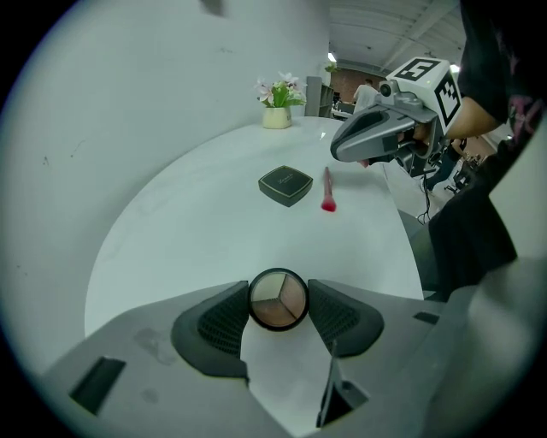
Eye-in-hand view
Tell me the distance between the round eyeshadow compact located at (279, 300) and the point at (191, 222).
=> Roughly 0.159 metres.
Compute the depth of the round eyeshadow compact located at (279, 300) in camera coordinates.
=> Roughly 0.093 metres.
What's the distance to the point at (359, 179) from the camera position?
=> Roughly 0.224 metres.
Give me the direct distance from the point at (357, 159) to the point at (200, 263).
=> Roughly 0.219 metres.
Depth to the point at (200, 263), please.
=> Roughly 0.134 metres.
